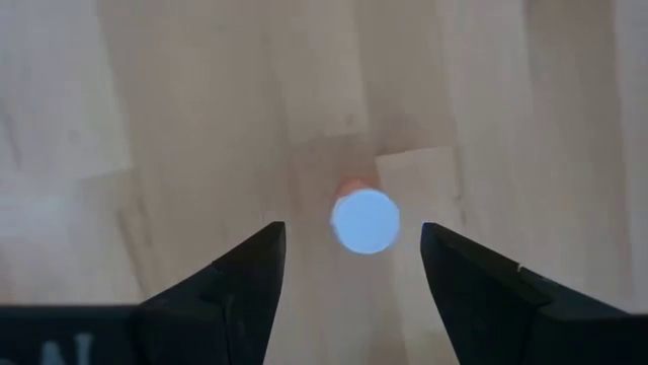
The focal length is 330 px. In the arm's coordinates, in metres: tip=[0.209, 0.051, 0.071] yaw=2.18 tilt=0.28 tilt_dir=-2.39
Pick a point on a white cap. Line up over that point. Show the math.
White cap: pixel (366, 219)
Spot straight below the gripper: (352, 223)
Offset right in the picture ≈ 0.005 m
Offset up in the picture ≈ 0.002 m
Picture right, in the arm's axes = (cos(yaw), sin(yaw)) = (cos(2.18), sin(2.18)) = (-0.572, 0.820)
Picture up, in the arm's axes = (-sin(yaw), cos(yaw)) = (-0.820, -0.572)
Move = offset right · picture right + offset up · picture up = 0.005 · (-0.572, 0.820) + 0.002 · (-0.820, -0.572) = (-0.004, 0.003) m
New position = tip + move = (0.209, 0.051) + (-0.004, 0.003) = (0.205, 0.054) m
Distance to move = √((-0.004)² + 0.003²) = 0.005 m
Lined up to begin with (within 0.02 m)? 0.005 < 0.02, so yes
